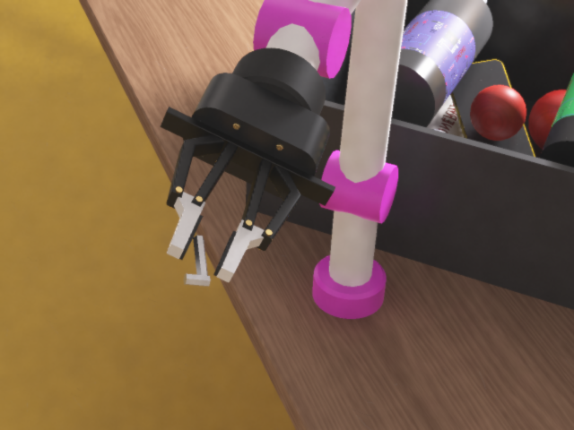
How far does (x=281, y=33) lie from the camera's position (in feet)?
2.933

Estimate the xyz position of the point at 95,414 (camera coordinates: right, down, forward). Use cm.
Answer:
(-33.3, 34.7, 197.0)

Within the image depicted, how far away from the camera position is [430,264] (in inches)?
49.75

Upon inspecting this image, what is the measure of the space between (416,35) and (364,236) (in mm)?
265

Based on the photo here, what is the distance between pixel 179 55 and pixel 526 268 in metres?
0.635

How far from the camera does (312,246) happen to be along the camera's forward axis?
128.2 cm

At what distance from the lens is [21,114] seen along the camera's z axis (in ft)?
8.878

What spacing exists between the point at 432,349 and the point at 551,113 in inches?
15.52

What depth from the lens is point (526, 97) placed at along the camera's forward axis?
60.77 inches

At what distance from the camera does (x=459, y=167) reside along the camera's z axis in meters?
1.174

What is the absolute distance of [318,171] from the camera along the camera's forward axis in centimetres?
125.6

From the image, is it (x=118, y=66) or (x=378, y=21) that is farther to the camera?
(x=118, y=66)

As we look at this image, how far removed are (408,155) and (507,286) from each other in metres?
0.185

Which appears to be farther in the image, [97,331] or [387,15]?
[97,331]

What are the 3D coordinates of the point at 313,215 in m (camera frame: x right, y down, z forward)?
(0.030, 0.001, 1.295)

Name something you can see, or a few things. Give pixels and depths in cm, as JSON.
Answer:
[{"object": "hex key", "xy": [200, 264], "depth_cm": 73.6}]

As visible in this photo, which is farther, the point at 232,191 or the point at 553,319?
the point at 232,191

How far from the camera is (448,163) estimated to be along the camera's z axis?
1178 mm
